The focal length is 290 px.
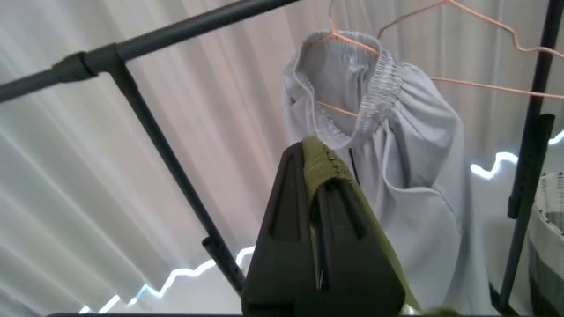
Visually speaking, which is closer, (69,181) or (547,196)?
(547,196)

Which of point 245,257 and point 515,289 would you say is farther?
point 245,257

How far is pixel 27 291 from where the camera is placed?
1.285 metres

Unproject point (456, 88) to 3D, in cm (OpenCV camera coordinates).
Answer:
(75.1, -31.5, 121.0)

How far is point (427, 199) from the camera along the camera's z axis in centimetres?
44.0

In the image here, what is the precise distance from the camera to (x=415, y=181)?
0.450m

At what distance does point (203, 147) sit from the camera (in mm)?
1163

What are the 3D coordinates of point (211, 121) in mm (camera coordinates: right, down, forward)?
(-265, -159, 1113)

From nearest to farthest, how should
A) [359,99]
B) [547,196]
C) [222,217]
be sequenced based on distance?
[359,99], [547,196], [222,217]

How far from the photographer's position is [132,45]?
0.394 m

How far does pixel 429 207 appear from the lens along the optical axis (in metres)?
0.445

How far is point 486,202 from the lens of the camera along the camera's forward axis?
1.300 metres

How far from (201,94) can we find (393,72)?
0.820 m

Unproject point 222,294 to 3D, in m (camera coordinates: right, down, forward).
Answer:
(-0.271, 0.626, 1.344)

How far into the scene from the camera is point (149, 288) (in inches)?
56.71

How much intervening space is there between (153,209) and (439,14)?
1.394 m

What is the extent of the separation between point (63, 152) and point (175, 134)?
41.4cm

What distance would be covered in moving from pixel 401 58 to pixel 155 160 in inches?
41.27

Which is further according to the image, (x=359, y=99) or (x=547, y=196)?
(x=547, y=196)

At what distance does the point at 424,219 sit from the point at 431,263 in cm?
11.0

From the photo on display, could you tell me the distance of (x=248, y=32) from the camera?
980 mm

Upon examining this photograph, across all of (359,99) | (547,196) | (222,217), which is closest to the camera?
(359,99)

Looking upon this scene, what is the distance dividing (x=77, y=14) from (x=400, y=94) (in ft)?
3.141
